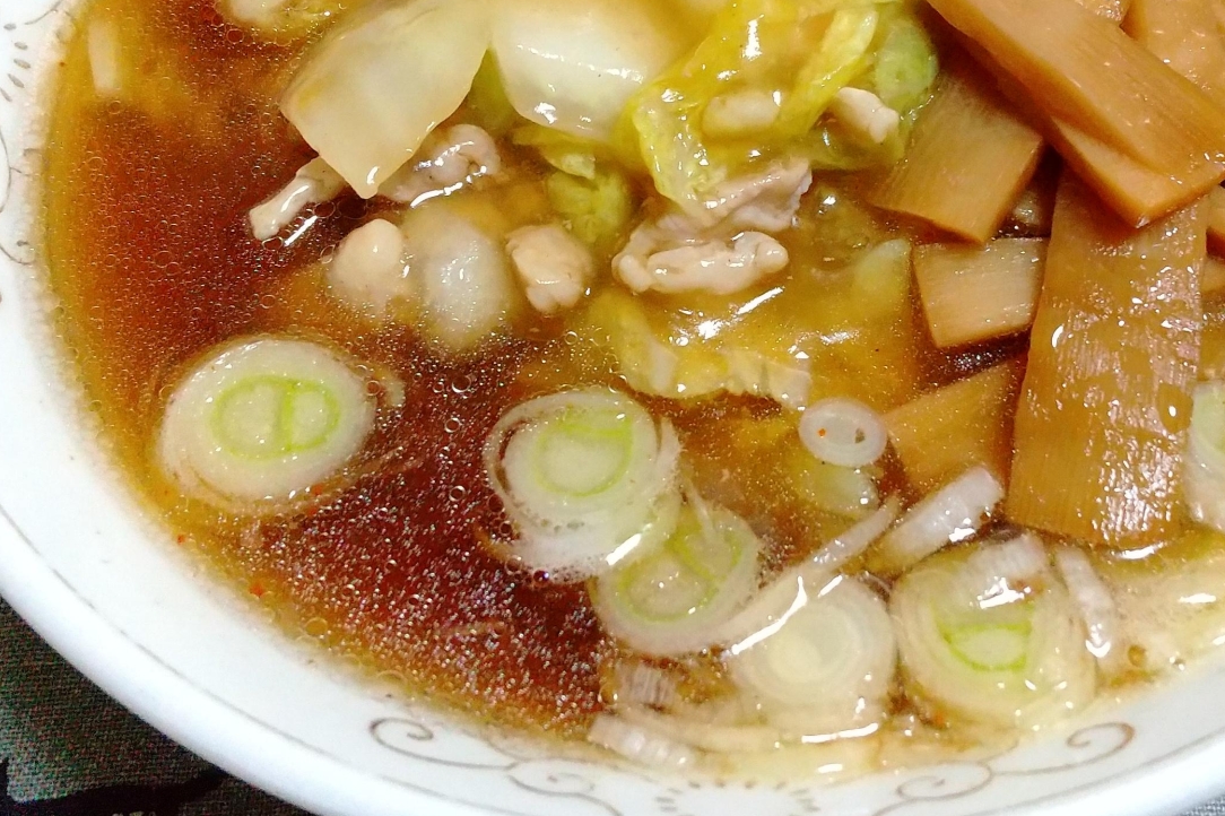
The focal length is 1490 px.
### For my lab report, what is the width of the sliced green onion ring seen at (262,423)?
2.1 centimeters

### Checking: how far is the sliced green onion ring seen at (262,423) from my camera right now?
18.6 centimeters

